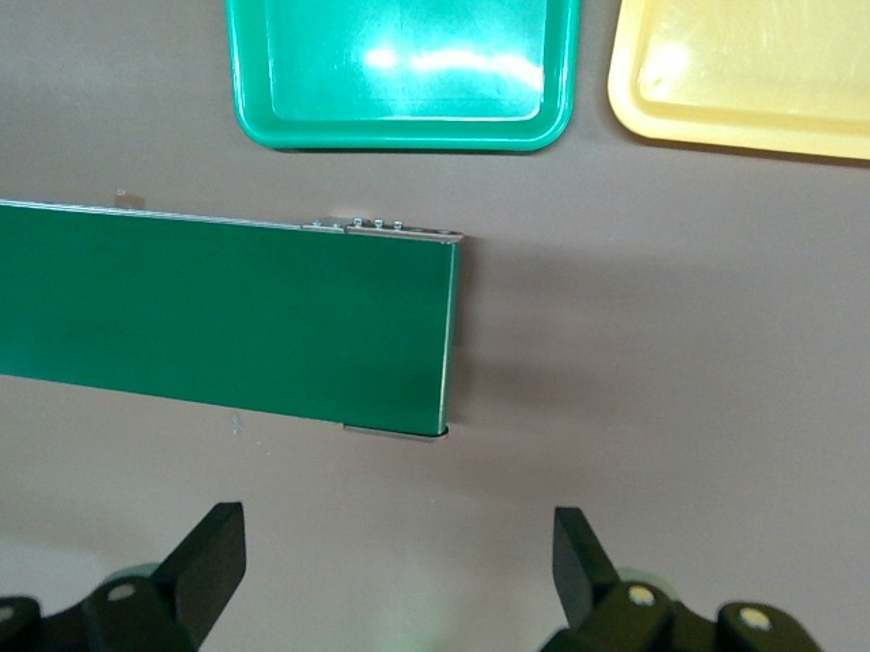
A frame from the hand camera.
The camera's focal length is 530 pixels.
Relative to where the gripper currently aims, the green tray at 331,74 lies 70 millimetres left and 227 millimetres up.
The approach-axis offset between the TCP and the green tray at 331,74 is 270 millimetres.
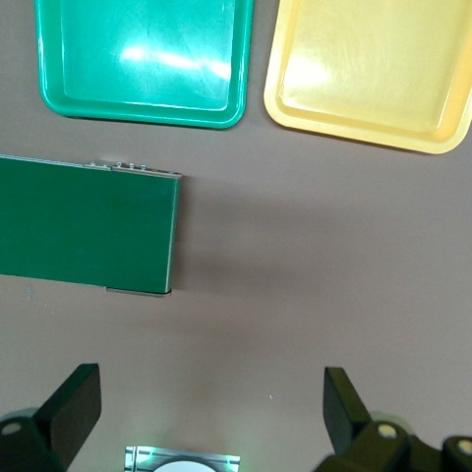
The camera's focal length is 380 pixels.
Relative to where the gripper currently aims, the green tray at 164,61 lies 82 millimetres left and 244 millimetres up.
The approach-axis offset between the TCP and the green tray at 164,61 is 346 millimetres.
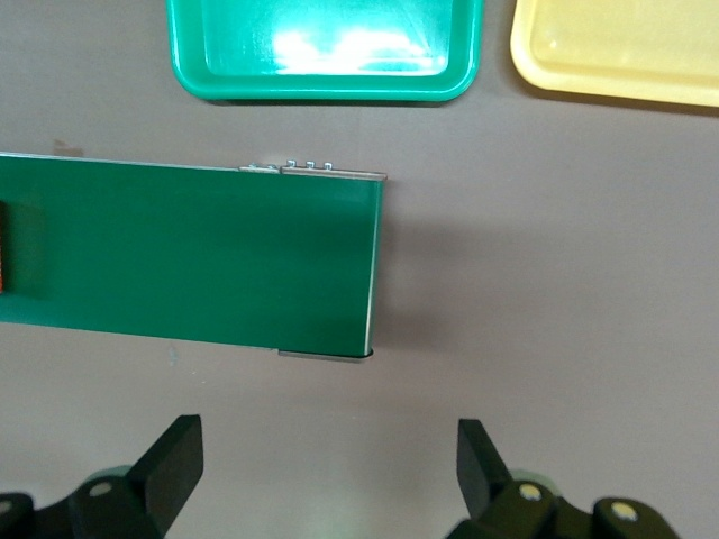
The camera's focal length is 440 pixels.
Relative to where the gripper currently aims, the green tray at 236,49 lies 96 millimetres left and 226 millimetres up.
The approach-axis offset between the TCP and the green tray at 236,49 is 240 millimetres.
